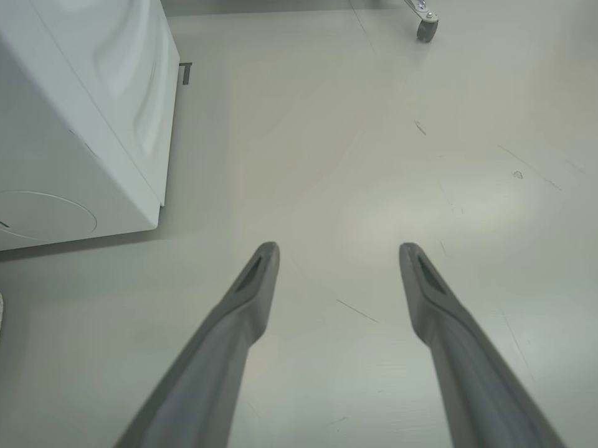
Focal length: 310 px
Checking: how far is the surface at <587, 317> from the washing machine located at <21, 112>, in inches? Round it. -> ~27 inches
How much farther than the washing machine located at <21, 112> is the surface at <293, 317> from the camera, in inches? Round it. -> ~5 inches
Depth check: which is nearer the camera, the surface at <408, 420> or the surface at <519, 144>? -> The surface at <408, 420>
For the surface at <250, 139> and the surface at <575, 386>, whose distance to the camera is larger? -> The surface at <250, 139>
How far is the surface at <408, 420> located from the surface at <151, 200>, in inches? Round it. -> ~17 inches
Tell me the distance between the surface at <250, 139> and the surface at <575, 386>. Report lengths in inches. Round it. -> ~23 inches
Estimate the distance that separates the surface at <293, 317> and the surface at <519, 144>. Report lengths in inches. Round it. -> ~21 inches
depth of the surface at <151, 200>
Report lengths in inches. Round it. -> ~17 inches
